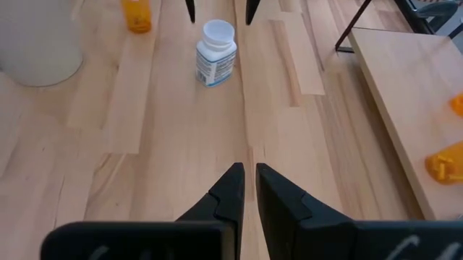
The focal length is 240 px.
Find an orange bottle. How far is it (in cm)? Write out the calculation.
Position in the image: (137, 11)
Opposite edges: (125, 16), (150, 16)
Size in the image = 150 - 125 = 25 px
Actual size: about 3.7 cm
Distance = focal length * actual size / size in the image = 240 * 3.7 / 25 = 35.5 cm
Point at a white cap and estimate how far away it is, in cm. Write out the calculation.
Position in the image: (218, 29)
Opposite edges: (202, 32), (234, 32)
Size in the image = 234 - 202 = 32 px
Actual size: about 3.9 cm
Distance = focal length * actual size / size in the image = 240 * 3.9 / 32 = 29.2 cm
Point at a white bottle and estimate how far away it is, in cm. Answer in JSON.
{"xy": [215, 48], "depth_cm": 29.2}
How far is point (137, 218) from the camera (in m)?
0.25
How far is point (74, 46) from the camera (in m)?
0.32
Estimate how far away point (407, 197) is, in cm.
31.0
